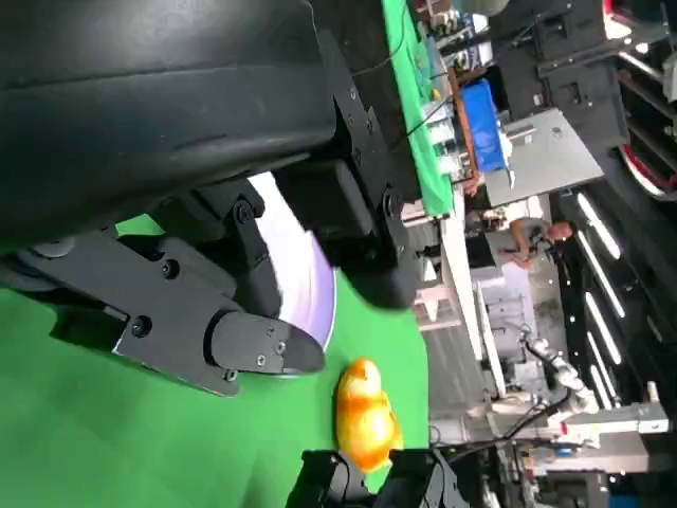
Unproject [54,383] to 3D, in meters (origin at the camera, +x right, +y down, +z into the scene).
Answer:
(-0.115, 0.051, 0.163)

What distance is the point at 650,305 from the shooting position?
14.537 ft

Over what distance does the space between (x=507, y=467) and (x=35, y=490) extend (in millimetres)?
3125

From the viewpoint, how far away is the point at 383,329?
59.1 centimetres

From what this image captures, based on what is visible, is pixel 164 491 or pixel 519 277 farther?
pixel 519 277

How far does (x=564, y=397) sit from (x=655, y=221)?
2.852 meters

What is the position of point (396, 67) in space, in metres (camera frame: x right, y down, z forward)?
(0.122, -0.443, 0.971)

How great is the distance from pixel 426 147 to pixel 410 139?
0.049 m

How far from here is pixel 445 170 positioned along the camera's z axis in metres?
1.159

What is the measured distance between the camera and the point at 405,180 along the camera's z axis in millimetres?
1141

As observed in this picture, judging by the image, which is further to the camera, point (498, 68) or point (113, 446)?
point (498, 68)

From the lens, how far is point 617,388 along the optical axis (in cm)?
455.8

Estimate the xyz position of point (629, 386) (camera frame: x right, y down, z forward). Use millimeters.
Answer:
(3142, 1449, 4530)

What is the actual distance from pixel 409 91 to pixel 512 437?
2363 millimetres

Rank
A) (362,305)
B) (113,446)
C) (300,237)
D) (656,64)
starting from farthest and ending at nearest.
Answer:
1. (656,64)
2. (362,305)
3. (300,237)
4. (113,446)

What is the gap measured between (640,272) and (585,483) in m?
2.757

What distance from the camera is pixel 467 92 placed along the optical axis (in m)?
1.142

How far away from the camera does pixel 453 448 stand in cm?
260.5

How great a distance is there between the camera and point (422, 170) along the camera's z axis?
109.9 centimetres

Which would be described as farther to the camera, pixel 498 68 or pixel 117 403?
pixel 498 68

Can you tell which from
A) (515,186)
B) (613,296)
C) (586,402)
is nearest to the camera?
(515,186)

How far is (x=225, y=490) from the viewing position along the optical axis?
23.7 centimetres

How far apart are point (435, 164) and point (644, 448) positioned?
4.902m
